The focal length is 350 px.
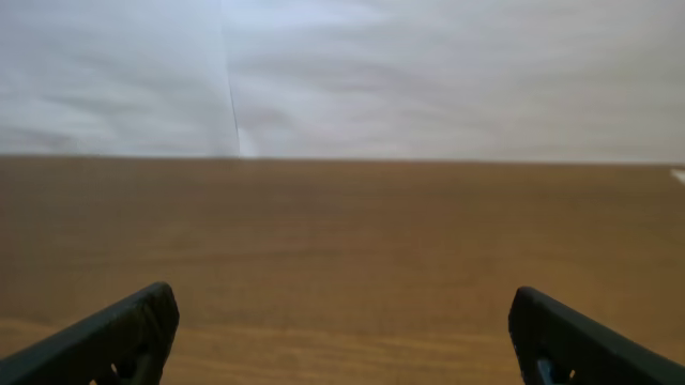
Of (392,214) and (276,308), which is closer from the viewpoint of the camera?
(276,308)

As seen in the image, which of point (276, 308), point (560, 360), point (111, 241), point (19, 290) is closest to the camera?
point (560, 360)

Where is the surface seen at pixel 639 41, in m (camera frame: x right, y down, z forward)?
(0.452, -0.235, 0.527)

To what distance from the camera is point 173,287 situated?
0.371 meters

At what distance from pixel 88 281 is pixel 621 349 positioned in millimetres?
460

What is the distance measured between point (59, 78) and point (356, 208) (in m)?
0.571

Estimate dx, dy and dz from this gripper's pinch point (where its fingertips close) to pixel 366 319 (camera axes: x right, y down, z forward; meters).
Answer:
(0.024, 0.087, 0.234)

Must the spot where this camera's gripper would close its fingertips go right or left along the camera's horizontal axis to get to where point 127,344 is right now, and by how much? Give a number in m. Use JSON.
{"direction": "left", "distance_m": 0.048}

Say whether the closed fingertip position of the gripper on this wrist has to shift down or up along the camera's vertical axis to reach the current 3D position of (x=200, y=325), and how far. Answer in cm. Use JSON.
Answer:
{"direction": "down", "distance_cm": 9.1}

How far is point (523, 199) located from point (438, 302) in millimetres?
270

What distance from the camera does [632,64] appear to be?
54.4 cm

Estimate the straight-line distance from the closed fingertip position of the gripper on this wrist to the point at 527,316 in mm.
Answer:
48

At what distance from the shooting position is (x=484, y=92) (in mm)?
577

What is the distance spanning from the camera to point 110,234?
45.6cm

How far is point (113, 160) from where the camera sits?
2.175ft

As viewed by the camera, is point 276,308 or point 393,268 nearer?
point 276,308

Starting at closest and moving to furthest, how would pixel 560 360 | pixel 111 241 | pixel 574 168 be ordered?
pixel 560 360 < pixel 111 241 < pixel 574 168

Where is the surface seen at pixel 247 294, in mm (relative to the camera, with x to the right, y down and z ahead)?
(-96, 102, 363)

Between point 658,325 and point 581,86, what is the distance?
395 mm

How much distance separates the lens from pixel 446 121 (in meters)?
0.606

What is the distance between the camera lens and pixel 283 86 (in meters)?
0.591

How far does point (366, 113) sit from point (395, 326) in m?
0.386

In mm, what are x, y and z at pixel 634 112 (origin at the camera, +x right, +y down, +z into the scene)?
(491, -140, 582)

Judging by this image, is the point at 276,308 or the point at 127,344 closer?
the point at 127,344

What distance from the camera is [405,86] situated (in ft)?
1.900

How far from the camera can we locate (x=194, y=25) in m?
0.553

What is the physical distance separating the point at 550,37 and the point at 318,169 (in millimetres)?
419
